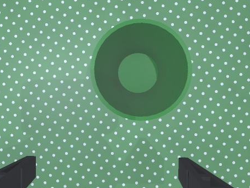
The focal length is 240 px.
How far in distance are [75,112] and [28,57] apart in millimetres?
86

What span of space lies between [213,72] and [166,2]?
0.319ft

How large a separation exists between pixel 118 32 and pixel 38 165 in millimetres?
197

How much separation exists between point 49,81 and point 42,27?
0.211 ft

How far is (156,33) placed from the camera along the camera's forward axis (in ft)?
0.62

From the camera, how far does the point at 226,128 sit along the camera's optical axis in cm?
28.1

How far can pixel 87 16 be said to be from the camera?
27.8 cm

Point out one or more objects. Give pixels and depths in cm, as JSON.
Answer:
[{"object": "cup", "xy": [141, 70], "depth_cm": 27.6}]

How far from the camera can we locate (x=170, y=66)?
0.721ft

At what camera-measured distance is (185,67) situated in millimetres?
178

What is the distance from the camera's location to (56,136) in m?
0.29

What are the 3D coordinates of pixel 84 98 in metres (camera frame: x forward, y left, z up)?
(0.284, 0.048, -0.005)

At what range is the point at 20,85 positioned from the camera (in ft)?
0.94

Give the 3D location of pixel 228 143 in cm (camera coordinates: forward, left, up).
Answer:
(28.2, -12.1, -5.7)

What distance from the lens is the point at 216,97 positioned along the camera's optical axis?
0.28m
